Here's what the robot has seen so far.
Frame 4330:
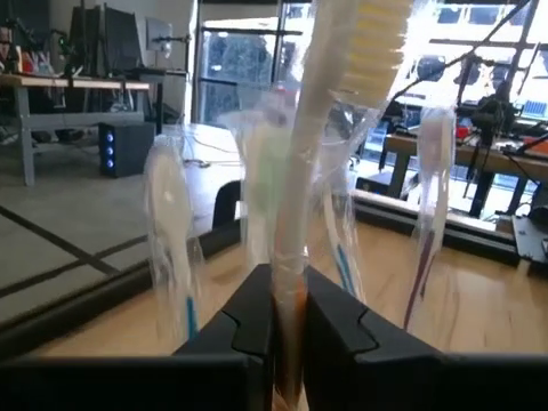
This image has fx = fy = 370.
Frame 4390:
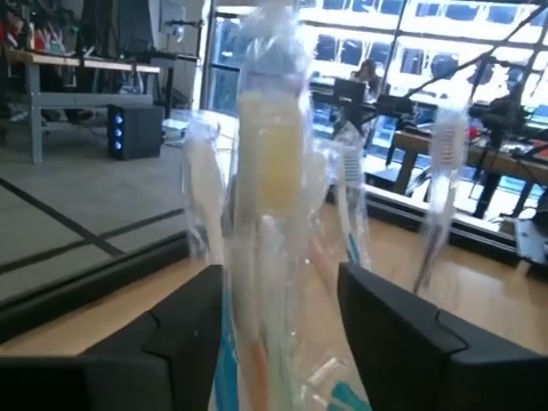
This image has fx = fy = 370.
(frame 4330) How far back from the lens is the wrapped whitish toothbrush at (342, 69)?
It's roughly 7.6 cm from the lens.

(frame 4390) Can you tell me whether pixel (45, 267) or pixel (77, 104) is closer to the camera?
Pixel (45, 267) is nearer the lens.

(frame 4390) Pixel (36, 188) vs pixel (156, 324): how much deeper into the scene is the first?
Roughly 240.0 cm farther from the camera.

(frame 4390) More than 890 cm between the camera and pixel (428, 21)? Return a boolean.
False

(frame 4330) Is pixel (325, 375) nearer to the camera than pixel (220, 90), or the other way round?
That's pixel (325, 375).

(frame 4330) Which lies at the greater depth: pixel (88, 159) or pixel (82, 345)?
Pixel (88, 159) is further.

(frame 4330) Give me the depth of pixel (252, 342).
Somewhere near 6.1 cm.

